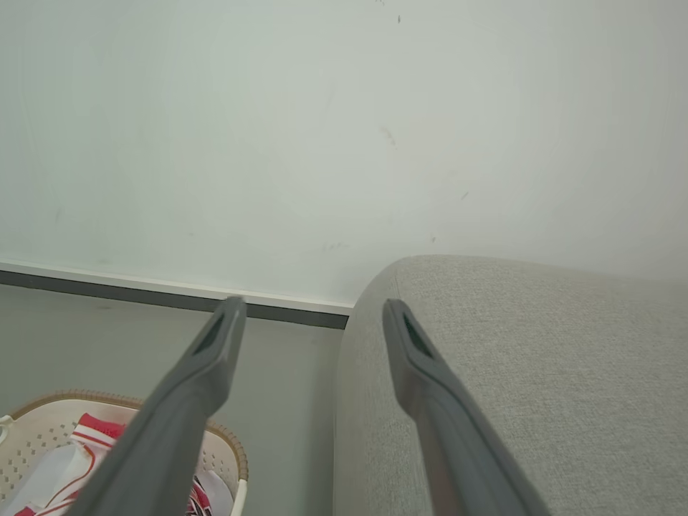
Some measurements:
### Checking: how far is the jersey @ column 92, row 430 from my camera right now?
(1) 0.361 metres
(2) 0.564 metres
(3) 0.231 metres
1

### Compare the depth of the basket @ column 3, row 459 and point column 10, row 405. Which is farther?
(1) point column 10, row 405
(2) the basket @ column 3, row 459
1

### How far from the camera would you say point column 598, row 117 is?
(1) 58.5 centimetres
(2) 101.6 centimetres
1

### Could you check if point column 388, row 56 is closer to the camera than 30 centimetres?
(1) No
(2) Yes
1

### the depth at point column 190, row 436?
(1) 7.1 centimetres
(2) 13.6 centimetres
1

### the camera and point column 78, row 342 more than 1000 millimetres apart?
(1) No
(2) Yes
1

